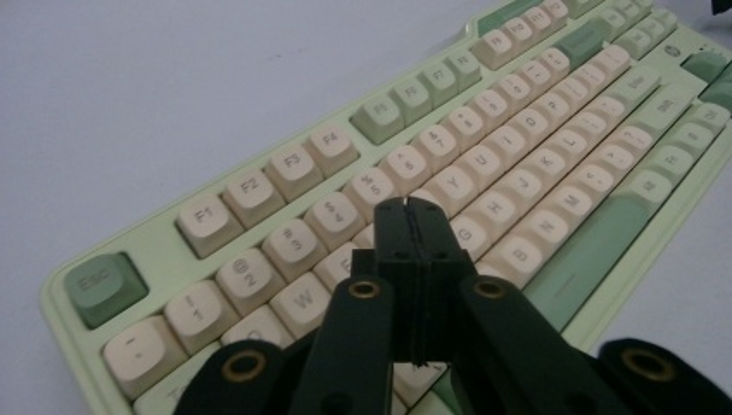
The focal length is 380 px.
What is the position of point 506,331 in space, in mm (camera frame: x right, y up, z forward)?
(22, -19, 57)

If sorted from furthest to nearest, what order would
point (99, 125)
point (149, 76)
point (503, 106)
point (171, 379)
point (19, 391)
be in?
point (149, 76) → point (99, 125) → point (503, 106) → point (19, 391) → point (171, 379)

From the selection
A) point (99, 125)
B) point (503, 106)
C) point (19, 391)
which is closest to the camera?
point (19, 391)

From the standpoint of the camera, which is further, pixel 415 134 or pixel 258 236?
pixel 415 134

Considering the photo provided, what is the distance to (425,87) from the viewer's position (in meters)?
0.18

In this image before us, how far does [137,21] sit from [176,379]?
9.95 inches

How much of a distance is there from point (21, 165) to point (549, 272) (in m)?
0.25

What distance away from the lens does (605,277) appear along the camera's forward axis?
0.14 meters

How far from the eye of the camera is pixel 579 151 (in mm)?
170

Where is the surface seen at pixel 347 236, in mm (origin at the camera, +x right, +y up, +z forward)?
(-7, -10, 140)

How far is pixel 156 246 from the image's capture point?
0.13 meters

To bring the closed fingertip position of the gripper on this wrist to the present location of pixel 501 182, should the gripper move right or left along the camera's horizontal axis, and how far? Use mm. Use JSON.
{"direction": "right", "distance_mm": 48}

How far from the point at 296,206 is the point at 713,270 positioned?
0.19 metres

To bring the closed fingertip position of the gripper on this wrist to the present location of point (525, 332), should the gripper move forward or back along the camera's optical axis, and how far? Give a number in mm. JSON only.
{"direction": "back", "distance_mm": 57}

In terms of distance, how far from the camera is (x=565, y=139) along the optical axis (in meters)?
0.17

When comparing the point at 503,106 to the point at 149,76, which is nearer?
the point at 503,106

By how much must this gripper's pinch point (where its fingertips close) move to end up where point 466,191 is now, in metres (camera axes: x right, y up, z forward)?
(0.032, 0.014, 0.040)

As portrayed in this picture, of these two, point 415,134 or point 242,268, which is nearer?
point 242,268

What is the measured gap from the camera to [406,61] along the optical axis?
0.25 meters

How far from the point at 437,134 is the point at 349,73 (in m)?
0.10

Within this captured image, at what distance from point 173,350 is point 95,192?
110 millimetres

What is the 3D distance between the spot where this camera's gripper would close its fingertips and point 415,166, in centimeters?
4.9

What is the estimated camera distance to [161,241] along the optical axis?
13.5 cm

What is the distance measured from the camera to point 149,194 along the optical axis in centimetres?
18.1

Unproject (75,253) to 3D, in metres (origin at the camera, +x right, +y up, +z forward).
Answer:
(-0.128, -0.020, 0.163)

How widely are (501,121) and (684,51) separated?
0.15m

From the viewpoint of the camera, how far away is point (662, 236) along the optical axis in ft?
0.52
